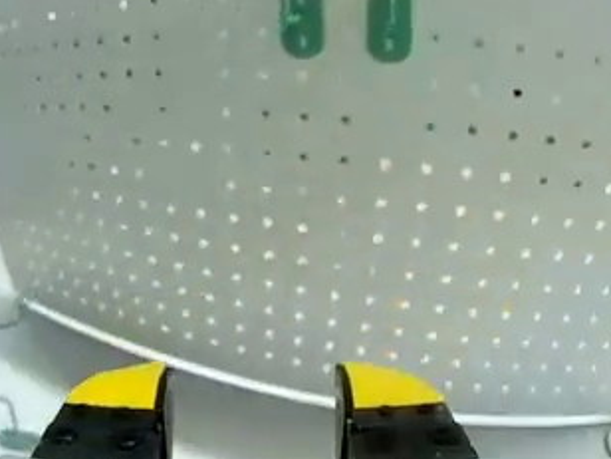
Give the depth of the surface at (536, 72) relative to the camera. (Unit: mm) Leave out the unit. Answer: 205
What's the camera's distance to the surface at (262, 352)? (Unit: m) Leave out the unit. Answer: 0.35
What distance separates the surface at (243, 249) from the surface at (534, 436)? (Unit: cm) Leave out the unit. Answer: 32
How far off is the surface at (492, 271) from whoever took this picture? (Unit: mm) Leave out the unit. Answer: 267
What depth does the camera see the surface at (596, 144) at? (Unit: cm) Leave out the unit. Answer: 21
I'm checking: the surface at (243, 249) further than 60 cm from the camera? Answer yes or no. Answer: no
